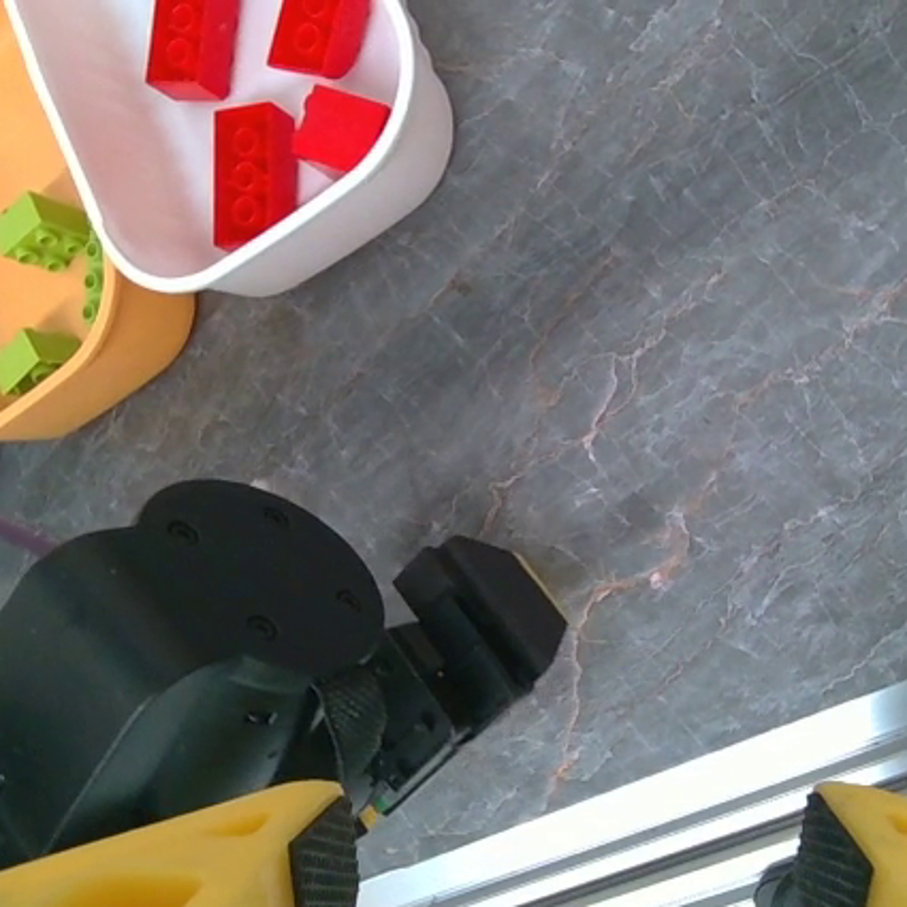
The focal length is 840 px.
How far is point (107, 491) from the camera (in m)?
0.45
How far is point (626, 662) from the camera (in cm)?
35.5
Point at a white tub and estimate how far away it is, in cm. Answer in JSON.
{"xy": [139, 148], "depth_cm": 40.0}
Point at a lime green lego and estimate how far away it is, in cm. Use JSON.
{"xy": [35, 353], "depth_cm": 41.4}
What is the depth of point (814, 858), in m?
0.09
